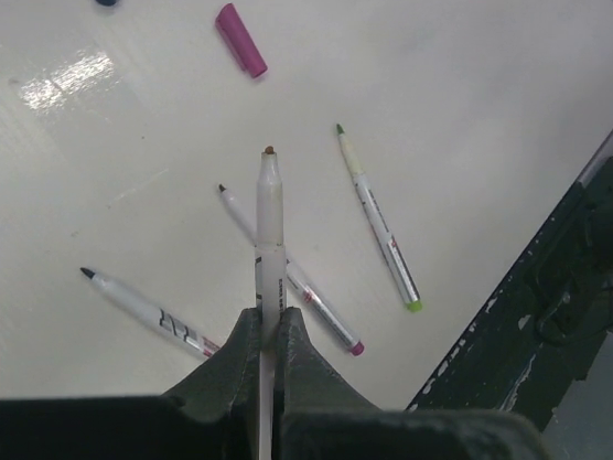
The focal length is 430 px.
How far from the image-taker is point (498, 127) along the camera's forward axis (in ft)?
1.20

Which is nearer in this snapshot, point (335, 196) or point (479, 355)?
point (335, 196)

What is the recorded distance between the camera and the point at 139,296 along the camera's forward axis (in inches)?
8.33

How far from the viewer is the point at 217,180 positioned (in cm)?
24.1

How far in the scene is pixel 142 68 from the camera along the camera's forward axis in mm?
228

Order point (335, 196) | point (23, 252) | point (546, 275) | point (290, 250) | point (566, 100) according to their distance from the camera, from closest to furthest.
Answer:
point (23, 252)
point (290, 250)
point (335, 196)
point (546, 275)
point (566, 100)

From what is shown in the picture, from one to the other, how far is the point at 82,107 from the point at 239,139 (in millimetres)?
83

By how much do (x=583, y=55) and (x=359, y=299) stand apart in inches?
14.84

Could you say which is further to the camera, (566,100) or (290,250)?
(566,100)

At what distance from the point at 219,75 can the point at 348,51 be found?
9.9 centimetres

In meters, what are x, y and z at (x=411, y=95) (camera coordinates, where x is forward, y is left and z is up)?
(0.321, -0.078, 0.099)

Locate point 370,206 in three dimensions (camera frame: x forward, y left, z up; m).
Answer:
(0.283, -0.042, 0.015)

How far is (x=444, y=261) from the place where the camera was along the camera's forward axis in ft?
1.04

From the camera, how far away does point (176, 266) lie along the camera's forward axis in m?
0.22

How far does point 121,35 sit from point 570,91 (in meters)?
0.41

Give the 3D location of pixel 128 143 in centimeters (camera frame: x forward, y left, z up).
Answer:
(22.0, 9.2, 4.4)

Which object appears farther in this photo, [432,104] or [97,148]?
[432,104]

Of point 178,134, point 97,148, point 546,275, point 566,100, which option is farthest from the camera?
point 566,100

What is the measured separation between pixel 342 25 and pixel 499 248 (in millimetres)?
210

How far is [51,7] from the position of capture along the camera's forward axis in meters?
0.21

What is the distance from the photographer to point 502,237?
35.1 centimetres

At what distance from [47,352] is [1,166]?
88 mm

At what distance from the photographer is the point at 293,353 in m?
0.10
